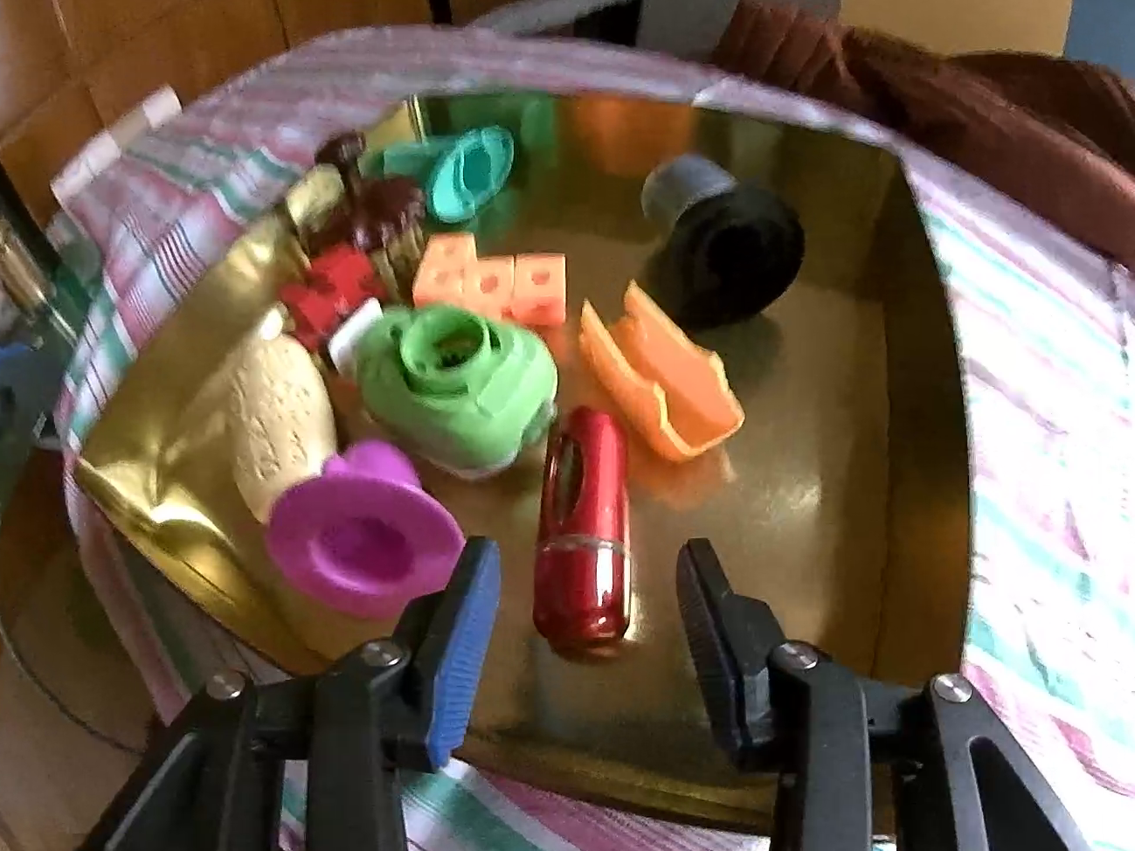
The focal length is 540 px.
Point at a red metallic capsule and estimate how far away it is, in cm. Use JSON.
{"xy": [582, 538], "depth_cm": 13.7}
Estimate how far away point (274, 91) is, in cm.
48.8
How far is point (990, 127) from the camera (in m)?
0.27
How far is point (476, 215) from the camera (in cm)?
26.7
